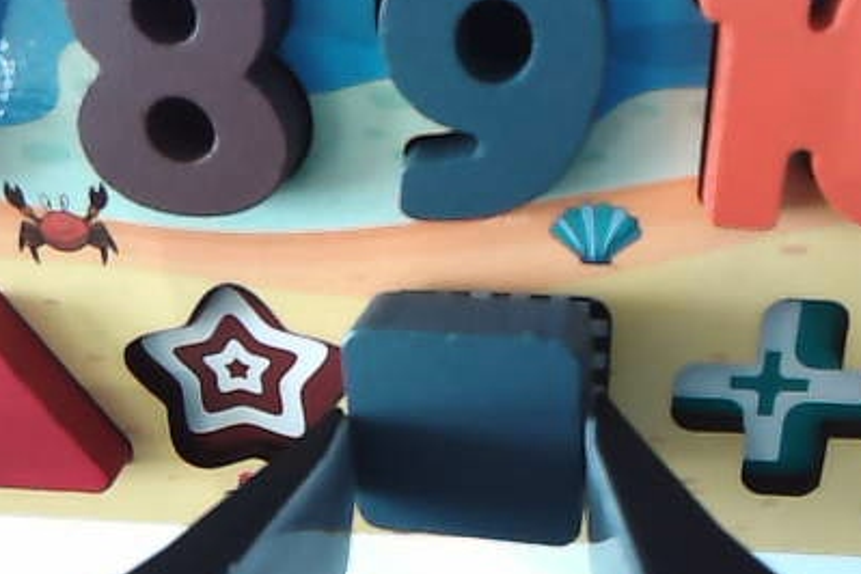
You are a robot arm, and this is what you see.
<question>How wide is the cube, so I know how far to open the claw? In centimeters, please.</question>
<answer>approximately 3.0 centimetres</answer>
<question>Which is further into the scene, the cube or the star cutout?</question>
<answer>the star cutout</answer>
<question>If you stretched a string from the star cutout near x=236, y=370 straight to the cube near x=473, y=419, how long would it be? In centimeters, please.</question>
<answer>approximately 5.2 centimetres</answer>
